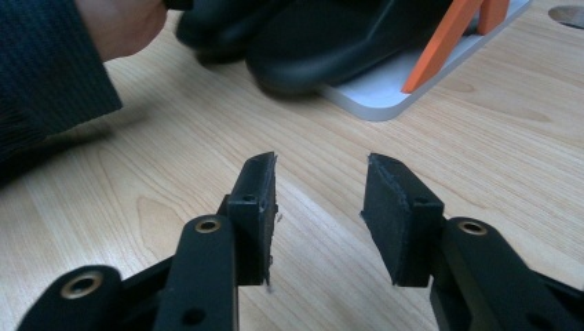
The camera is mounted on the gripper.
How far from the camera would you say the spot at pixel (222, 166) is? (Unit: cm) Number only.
18.8

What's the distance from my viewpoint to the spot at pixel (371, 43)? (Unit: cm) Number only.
19.4

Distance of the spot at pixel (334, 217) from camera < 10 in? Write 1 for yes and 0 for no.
1

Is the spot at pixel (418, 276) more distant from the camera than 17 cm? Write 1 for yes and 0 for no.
0

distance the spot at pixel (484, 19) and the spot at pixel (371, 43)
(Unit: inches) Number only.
4.2

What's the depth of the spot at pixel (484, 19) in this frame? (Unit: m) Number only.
0.227

